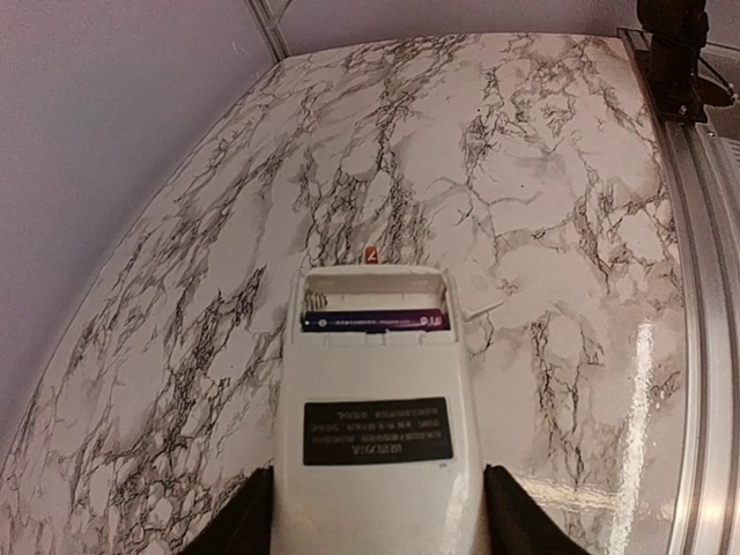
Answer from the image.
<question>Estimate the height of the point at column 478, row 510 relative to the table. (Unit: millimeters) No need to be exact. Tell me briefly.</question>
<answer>Measured up from the table, the point at column 478, row 510 is at 161 mm.</answer>
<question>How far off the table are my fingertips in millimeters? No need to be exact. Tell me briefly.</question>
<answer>To bring its tips level with the table, the hand must descend 158 mm.</answer>
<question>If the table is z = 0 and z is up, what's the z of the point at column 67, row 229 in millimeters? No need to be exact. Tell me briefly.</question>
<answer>Relative to the table, the height of the point at column 67, row 229 is 76 mm.</answer>
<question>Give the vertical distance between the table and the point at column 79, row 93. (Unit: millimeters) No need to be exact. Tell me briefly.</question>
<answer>Relative to the table, the height of the point at column 79, row 93 is 214 mm.</answer>
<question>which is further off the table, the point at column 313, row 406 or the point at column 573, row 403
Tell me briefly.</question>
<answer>The one that's higher is the point at column 313, row 406.</answer>
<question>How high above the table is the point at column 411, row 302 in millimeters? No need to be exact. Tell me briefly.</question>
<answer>The point at column 411, row 302 is 152 mm above the table.</answer>
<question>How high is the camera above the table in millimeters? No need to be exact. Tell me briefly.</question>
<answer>The camera is 261 mm above the table.</answer>
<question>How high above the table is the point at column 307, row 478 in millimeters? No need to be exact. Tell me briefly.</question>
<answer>Measured up from the table, the point at column 307, row 478 is at 174 mm.</answer>
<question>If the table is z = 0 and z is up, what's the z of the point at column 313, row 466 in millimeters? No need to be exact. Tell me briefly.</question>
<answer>The point at column 313, row 466 is 173 mm above the table.</answer>
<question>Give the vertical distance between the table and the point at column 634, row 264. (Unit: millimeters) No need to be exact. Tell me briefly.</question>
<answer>Relative to the table, the height of the point at column 634, row 264 is 0 mm.</answer>
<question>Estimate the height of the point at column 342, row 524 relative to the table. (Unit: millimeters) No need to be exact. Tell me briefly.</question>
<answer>The point at column 342, row 524 is 171 mm above the table.</answer>
